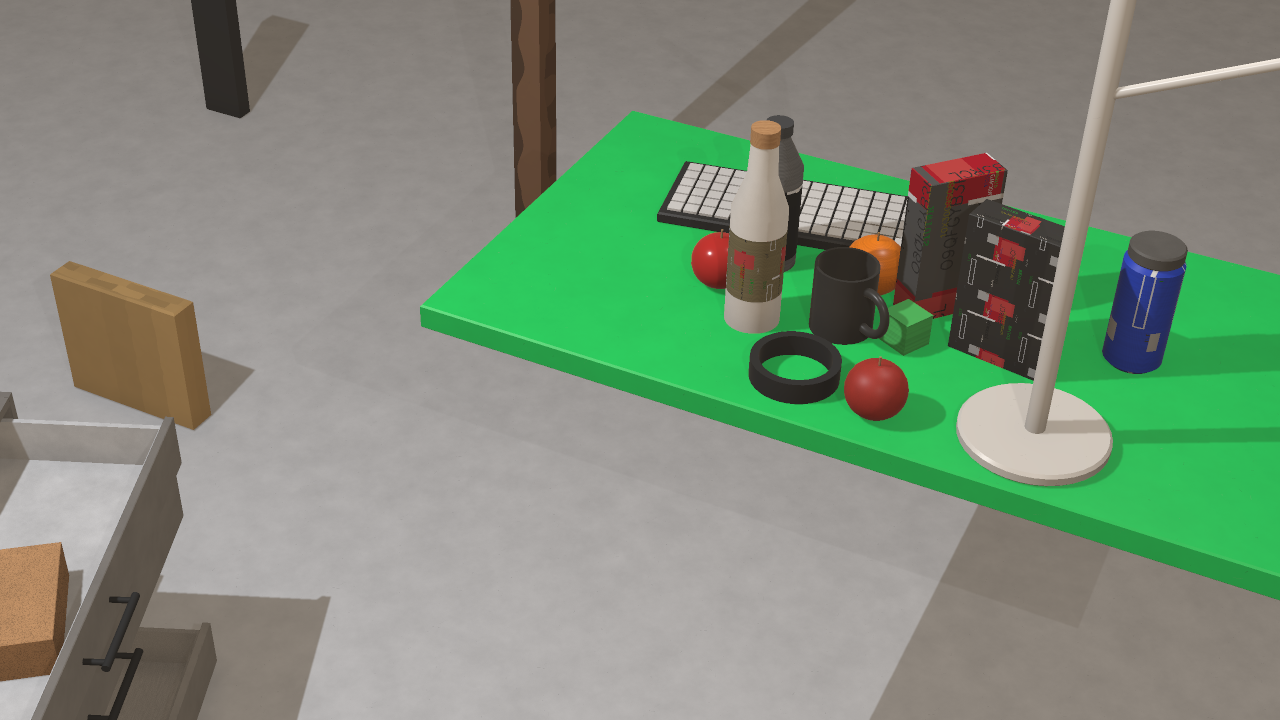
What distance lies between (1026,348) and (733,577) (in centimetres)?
119.2

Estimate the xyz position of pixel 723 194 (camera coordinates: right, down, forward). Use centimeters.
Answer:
(9.9, -19.7, 199.2)

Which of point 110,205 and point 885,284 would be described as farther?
point 110,205

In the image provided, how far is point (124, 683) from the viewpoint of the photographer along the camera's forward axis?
2.115 meters

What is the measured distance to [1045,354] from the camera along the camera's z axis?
1.583 meters

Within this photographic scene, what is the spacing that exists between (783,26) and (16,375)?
2289 mm

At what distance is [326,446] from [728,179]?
1314 millimetres

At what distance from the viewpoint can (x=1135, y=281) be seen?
5.511 feet

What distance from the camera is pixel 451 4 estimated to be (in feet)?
15.226

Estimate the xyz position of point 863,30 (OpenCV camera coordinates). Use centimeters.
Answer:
(60.9, -89.8, 456.8)

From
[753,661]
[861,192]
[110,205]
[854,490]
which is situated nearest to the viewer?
[861,192]

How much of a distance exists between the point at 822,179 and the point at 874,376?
1.580 ft

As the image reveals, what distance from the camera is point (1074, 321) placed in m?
1.819

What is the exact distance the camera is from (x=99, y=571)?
2082mm

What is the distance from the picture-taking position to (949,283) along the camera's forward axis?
1795 mm

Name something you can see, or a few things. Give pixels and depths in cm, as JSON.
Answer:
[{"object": "jar", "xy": [1145, 302], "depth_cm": 168.5}, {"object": "block", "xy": [908, 327], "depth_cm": 173.9}]

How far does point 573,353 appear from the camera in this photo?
1751 millimetres

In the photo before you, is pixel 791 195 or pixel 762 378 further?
pixel 791 195
